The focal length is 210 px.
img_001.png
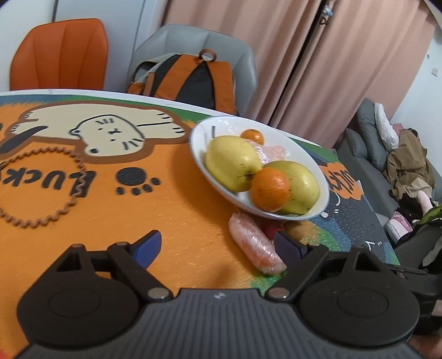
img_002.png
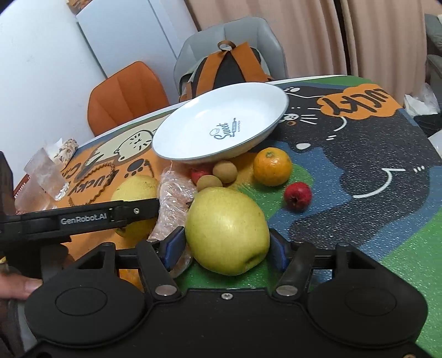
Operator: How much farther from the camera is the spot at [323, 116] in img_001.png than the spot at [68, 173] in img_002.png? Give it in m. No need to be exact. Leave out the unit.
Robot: 1.10
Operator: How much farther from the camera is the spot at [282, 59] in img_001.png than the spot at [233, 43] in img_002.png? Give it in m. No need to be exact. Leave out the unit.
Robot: 0.55
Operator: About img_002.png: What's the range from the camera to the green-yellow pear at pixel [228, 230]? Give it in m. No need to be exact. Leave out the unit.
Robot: 0.11
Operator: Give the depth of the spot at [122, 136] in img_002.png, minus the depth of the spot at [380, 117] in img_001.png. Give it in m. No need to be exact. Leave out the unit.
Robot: -0.99
